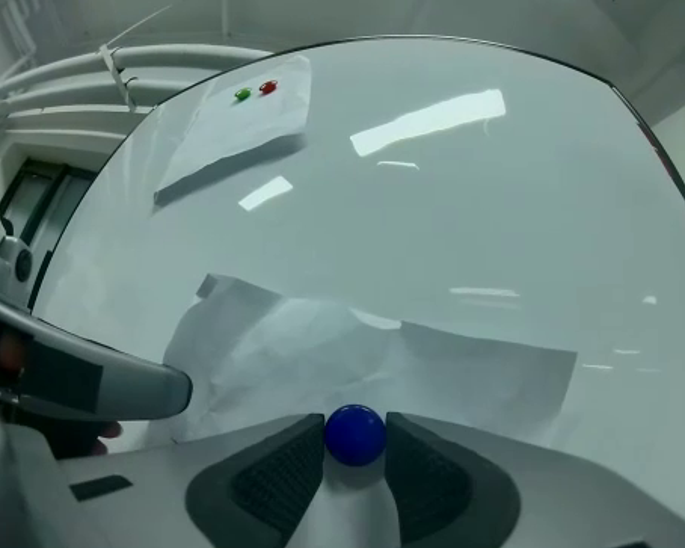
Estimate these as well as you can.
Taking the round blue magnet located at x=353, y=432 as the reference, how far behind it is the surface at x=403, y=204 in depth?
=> 4.6 centimeters.
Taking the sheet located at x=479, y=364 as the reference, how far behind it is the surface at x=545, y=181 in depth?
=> 3.5 centimeters.
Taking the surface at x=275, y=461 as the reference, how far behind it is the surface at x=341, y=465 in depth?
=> 2.9 centimeters.
